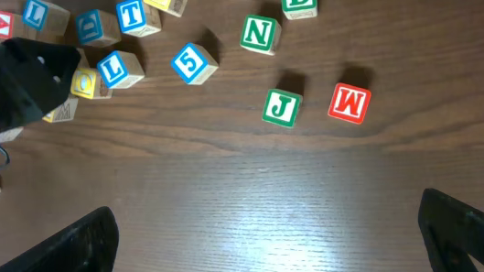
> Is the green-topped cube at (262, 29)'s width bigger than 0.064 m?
No.
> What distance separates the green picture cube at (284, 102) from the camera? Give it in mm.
Approx. 270 mm.
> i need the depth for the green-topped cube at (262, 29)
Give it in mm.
Approx. 269 mm.
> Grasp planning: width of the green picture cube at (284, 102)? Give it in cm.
Approx. 3.1 cm.
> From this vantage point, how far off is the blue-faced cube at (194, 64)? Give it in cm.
Approx. 28.7 cm.
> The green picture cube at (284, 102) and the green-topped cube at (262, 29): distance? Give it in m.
Approx. 0.069 m.
